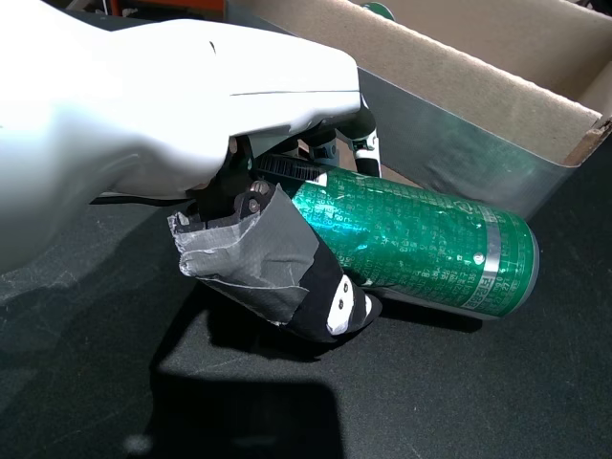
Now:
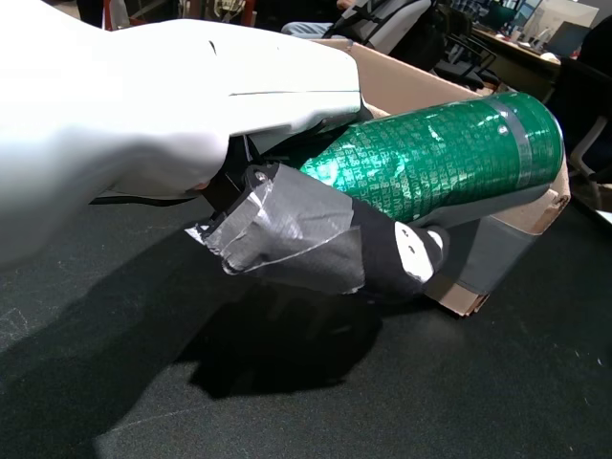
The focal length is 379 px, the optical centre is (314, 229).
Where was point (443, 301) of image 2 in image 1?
hidden
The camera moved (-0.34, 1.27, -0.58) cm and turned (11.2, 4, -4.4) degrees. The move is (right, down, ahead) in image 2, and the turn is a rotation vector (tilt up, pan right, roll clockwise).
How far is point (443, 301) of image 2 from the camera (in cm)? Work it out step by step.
Match in image 1: hidden, so can't triangulate
Depth by eye: about 25.4 cm
